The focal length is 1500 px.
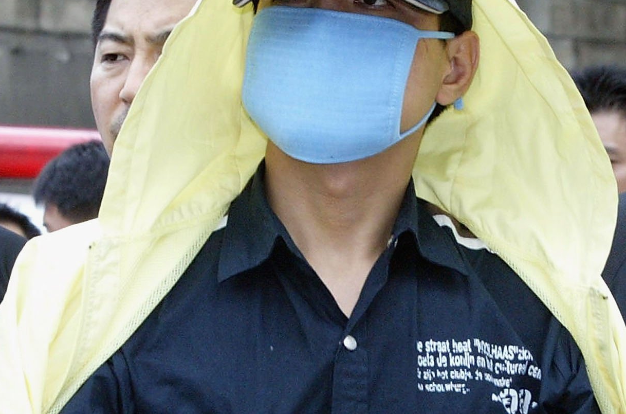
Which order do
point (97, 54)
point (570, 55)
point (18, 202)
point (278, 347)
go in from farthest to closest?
point (570, 55) > point (18, 202) > point (97, 54) > point (278, 347)

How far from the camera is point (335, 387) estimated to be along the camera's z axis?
2.20m

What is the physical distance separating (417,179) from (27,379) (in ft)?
2.57

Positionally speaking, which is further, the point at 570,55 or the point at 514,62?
the point at 570,55

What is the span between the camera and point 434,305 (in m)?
2.33

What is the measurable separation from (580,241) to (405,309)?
32 centimetres

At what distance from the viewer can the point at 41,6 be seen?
9871 millimetres

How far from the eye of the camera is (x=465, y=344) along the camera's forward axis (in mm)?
2273

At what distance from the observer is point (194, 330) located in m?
2.26

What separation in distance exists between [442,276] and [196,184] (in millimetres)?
432

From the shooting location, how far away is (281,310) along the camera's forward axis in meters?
2.30

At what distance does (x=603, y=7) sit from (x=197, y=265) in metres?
9.52

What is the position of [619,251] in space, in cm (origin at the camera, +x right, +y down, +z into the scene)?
(57, 8, 282)

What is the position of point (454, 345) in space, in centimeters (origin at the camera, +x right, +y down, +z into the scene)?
(21, 21, 227)

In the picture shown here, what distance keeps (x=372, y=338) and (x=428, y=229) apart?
9.1 inches

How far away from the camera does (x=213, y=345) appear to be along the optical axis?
224cm

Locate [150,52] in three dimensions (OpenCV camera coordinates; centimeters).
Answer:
(-35, -33, 327)

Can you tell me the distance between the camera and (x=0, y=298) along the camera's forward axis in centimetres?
265

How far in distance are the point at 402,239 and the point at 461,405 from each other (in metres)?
0.30

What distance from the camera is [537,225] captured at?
248 cm

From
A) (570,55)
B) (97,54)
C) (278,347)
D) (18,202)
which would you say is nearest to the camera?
(278,347)

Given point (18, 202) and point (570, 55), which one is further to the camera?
point (570, 55)
